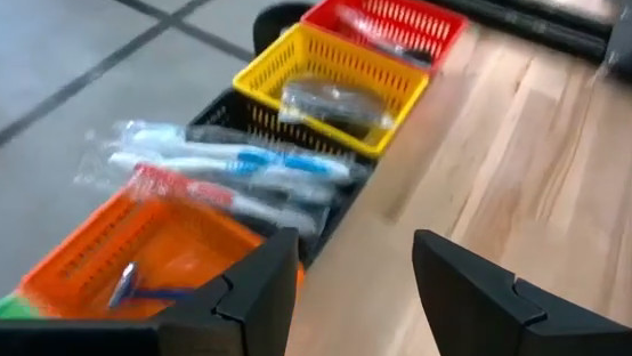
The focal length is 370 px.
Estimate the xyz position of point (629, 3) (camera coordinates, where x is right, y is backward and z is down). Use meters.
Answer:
(0.411, -0.476, -0.228)

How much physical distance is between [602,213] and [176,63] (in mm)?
1773

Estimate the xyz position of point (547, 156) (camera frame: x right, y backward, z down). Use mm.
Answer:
(237, -372, -22)

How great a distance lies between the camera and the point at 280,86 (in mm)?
399

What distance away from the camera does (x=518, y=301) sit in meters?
0.063

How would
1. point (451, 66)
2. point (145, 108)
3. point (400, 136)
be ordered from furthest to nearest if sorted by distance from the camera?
point (145, 108)
point (451, 66)
point (400, 136)

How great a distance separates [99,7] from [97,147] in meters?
2.205

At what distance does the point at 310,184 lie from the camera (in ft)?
0.959

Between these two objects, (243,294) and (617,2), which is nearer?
(243,294)

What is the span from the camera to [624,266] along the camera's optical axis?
305 millimetres

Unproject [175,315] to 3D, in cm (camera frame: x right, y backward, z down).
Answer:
(-2.3, -5.9, 2.2)

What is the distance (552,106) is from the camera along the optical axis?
0.412m

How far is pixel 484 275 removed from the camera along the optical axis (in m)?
0.074

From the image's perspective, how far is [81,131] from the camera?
149.8 centimetres

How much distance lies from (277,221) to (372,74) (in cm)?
19.0

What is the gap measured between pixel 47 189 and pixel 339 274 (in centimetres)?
142.9

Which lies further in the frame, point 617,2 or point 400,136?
point 617,2

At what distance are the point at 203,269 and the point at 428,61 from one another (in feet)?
1.088

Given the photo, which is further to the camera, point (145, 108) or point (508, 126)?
point (145, 108)

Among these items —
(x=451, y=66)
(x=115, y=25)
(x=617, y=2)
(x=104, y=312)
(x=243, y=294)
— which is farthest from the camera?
(x=115, y=25)

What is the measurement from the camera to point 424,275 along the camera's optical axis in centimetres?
9.5

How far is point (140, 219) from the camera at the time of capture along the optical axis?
295 mm

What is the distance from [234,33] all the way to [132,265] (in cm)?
180.0
